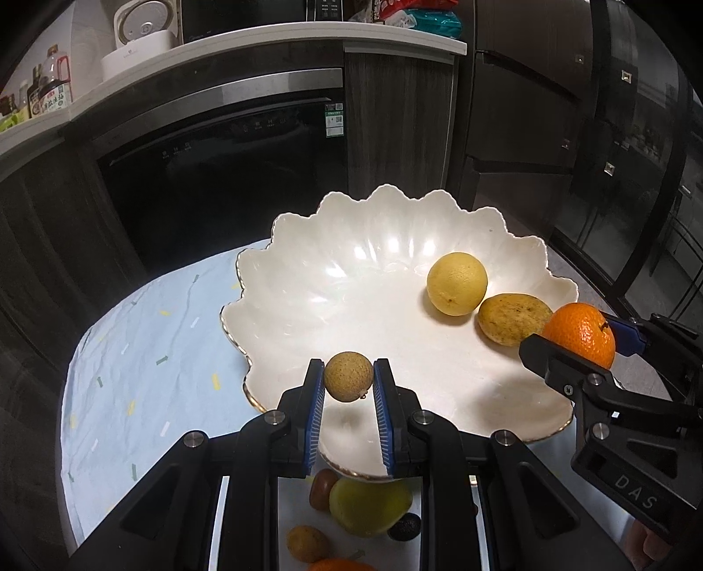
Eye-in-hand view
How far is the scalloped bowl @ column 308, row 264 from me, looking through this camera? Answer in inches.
approx. 10.1 in
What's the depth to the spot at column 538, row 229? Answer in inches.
approx. 38.1 in
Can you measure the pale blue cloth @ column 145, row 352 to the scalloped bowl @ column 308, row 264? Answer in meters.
approx. 0.197 m
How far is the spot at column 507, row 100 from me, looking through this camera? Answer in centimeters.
approx. 51.0 cm
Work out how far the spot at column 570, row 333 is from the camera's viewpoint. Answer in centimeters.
approx. 9.4 cm
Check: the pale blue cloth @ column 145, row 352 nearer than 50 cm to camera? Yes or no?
yes
